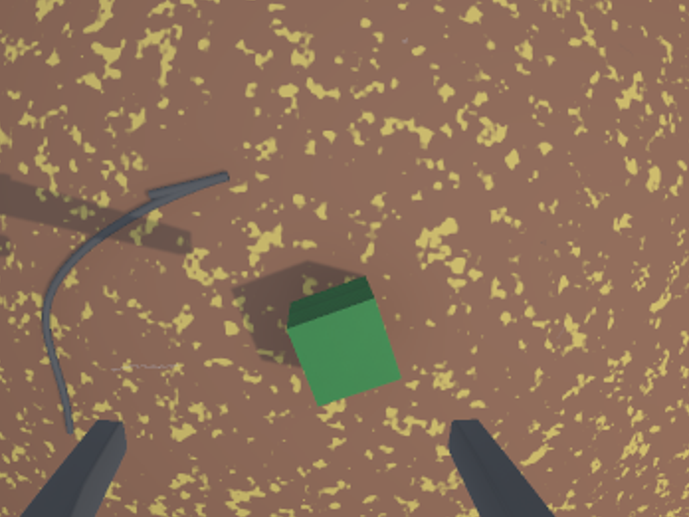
Looking at this photo, what's the depth of the point at 579,442? Use mm.
247
At what distance from the camera does the point at 297,107 appear? Use mm.
204
Are the camera and the point at 127,510 separated by more than 140 mm?
yes
What distance separates the point at 381,28 from the camera? Use mm.
200
I want to know how far the block at 341,341 is from the camera. Use mm.
189
